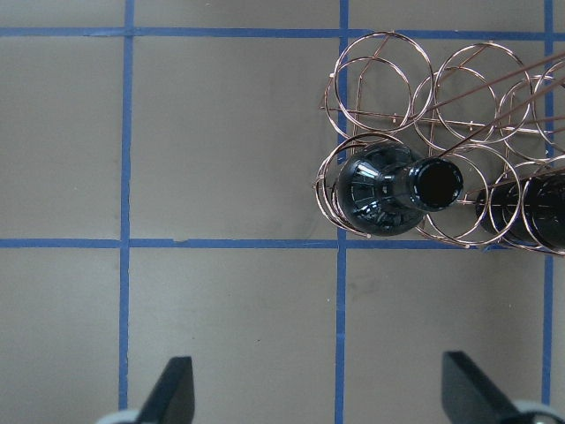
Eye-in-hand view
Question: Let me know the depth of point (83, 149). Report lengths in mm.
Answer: 459 millimetres.

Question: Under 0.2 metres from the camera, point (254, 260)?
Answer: No.

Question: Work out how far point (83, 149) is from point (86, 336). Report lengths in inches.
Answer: 8.3 inches.

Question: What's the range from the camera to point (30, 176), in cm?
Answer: 45.8 centimetres.

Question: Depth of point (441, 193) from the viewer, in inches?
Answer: 8.3 inches.

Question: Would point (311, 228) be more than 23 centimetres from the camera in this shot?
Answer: Yes.

